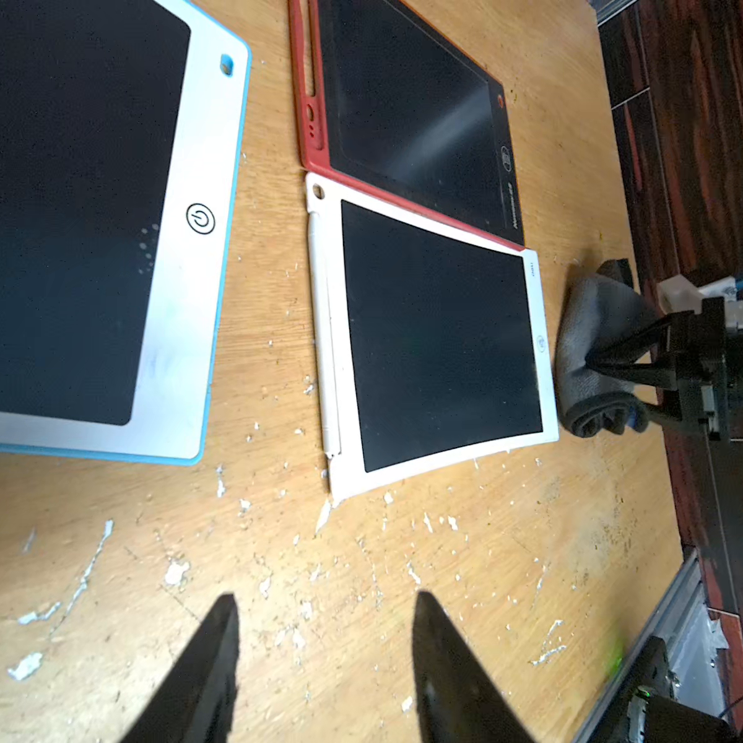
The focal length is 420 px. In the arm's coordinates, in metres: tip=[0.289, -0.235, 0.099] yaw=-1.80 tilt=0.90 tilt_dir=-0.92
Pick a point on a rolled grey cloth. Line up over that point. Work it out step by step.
Rolled grey cloth: at (589, 308)
Going straight down, the gripper lands at: (174, 547)
Error right in the picture ≈ 0.374 m
Error up in the picture ≈ 0.162 m
Picture right, in the arm's axes = (cos(yaw), sin(yaw)) = (cos(-1.80), sin(-1.80)) = (-0.227, -0.974)
Picture up, in the arm's axes = (-sin(yaw), cos(yaw)) = (0.974, -0.227)
Move = error right × picture right + error up × picture up = 0.374 × (-0.227, -0.974) + 0.162 × (0.974, -0.227) = (0.073, -0.401) m
Goal = tip + move = (0.289, -0.235) + (0.073, -0.401) = (0.362, -0.636) m
Distance to move = √(0.073² + (-0.401)²) = 0.408 m
Already lined up (within 0.02 m)? 0.408 ≥ 0.02, so no
